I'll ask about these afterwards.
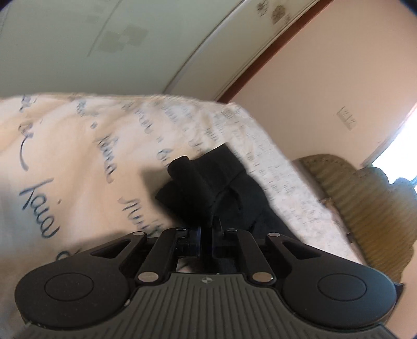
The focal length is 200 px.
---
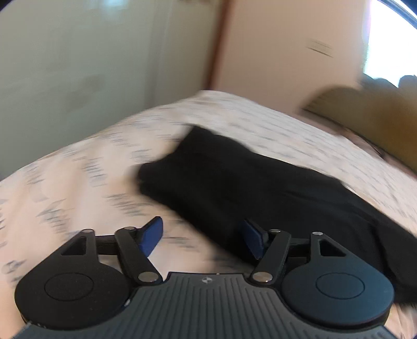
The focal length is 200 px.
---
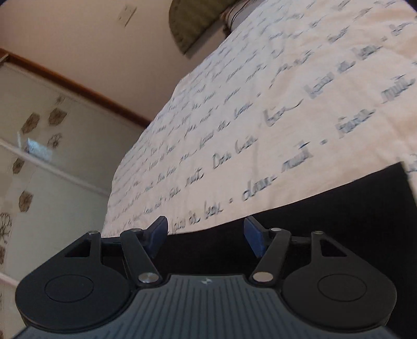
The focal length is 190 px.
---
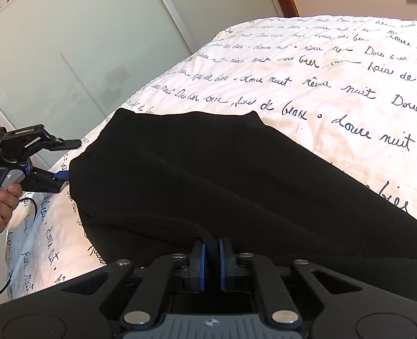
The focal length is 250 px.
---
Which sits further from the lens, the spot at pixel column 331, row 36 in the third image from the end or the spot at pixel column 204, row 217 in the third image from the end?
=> The spot at pixel column 331, row 36 in the third image from the end
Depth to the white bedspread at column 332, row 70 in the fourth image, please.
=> Roughly 0.310 meters
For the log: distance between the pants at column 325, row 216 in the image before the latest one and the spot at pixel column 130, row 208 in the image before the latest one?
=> Roughly 0.521 meters
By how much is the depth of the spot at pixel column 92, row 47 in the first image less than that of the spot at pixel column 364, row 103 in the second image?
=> 0.643 meters
